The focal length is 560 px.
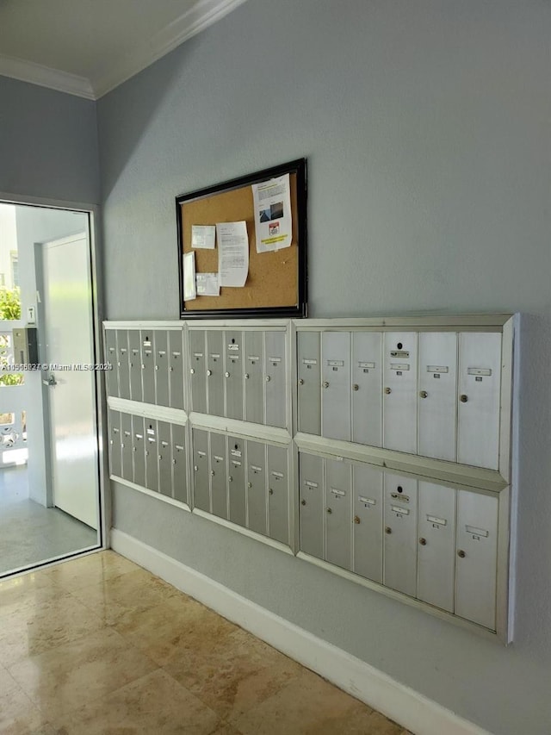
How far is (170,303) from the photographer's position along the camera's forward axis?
2.80 meters

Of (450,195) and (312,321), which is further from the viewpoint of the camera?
(312,321)

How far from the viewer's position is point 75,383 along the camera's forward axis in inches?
136

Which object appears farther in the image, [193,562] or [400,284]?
[193,562]

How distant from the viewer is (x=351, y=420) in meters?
1.92

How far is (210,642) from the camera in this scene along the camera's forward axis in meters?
2.38

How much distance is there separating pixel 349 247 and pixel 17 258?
219cm

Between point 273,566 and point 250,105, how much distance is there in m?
1.88

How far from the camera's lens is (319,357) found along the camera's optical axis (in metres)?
2.00

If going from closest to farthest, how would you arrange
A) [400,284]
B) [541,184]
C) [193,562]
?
[541,184] → [400,284] → [193,562]

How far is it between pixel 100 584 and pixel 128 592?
20 centimetres

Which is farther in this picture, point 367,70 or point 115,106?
point 115,106

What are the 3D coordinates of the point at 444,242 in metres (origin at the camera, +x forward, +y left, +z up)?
(1.68, -0.50, 0.37)

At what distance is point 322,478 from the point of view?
2.04m

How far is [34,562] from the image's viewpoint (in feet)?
10.4

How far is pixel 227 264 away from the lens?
2.41 metres

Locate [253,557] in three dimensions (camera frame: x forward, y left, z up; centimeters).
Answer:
(243, 9, -82)

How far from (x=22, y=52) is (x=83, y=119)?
0.45 m

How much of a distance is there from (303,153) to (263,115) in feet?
0.96

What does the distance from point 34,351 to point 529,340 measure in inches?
110

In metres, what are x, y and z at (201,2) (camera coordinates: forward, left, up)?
(2.35, 0.31, 1.52)

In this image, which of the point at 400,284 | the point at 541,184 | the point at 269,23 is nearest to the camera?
the point at 541,184

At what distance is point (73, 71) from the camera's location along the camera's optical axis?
9.87 ft
